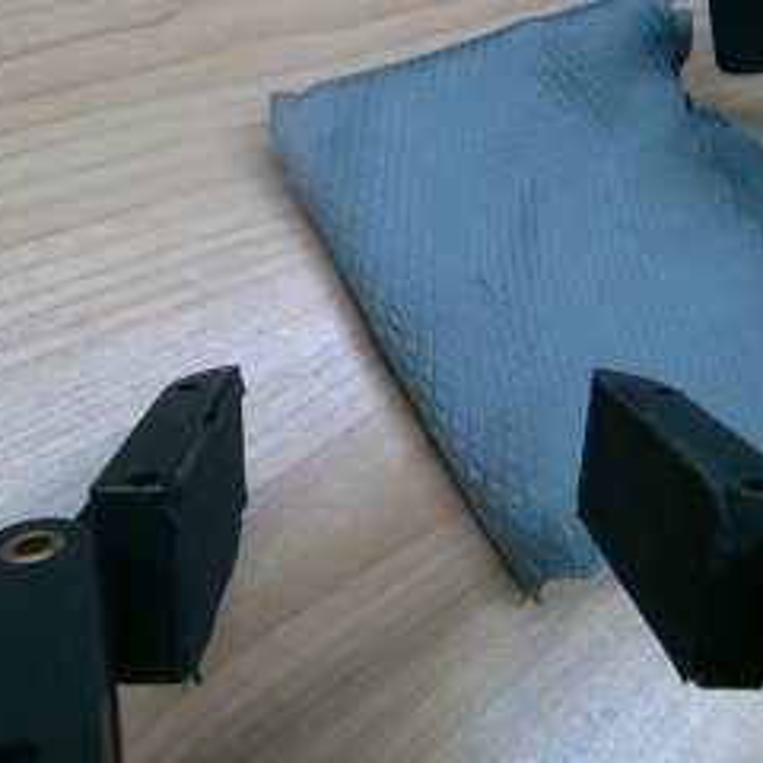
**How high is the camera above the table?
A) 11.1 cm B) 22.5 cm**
A

